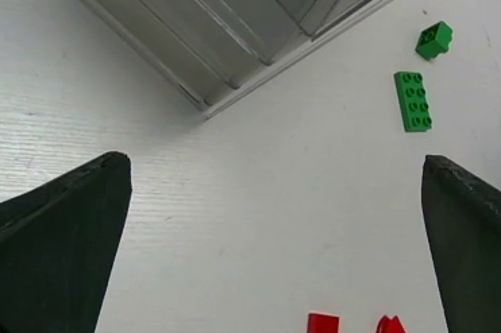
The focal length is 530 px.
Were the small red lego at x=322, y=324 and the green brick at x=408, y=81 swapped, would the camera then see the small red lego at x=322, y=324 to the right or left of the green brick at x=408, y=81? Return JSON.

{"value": "right"}

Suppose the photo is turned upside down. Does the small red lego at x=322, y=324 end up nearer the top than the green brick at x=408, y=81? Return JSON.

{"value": "yes"}

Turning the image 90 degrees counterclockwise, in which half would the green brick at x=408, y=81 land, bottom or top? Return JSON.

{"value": "top"}

